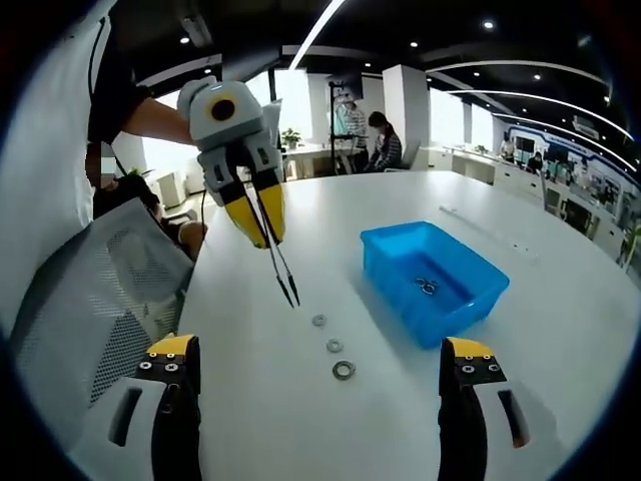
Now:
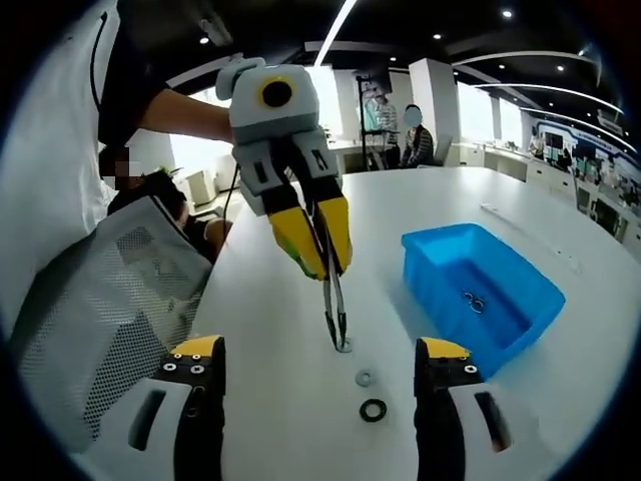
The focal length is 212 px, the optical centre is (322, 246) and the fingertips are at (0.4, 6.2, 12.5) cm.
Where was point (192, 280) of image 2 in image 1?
[176, 278]
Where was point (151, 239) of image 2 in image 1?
[139, 239]
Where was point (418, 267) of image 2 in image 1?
[374, 258]
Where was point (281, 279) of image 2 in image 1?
[258, 275]
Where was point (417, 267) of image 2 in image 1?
[373, 258]
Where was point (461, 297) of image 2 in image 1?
[413, 281]
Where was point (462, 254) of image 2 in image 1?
[416, 247]
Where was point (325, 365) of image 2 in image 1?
[297, 338]
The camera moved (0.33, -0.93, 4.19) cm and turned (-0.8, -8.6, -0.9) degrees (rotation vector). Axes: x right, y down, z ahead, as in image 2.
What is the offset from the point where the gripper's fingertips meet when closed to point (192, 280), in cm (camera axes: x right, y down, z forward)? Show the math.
Match in image 1: (176, 278)
Lens distortion: too large to triangulate
Depth by eye ≈ 26.8 cm
Right of the camera ≈ -19.1 cm
Down from the camera ≈ 5.0 cm
Offset = (right, down, depth) - fingertips = (-19.1, 5.0, 26.8) - (0.4, 6.2, 12.5) = (-19.5, -1.2, 14.3) cm
Between the fingers? no
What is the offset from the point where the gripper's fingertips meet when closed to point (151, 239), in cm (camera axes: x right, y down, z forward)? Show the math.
Match in image 1: (139, 239)
Lens distortion: too large to triangulate
Depth by eye ≈ 22.1 cm
Right of the camera ≈ -23.4 cm
Down from the camera ≈ -0.9 cm
Offset = (right, down, depth) - fingertips = (-23.4, -0.9, 22.1) - (0.4, 6.2, 12.5) = (-23.8, -7.1, 9.6) cm
Between the fingers? no
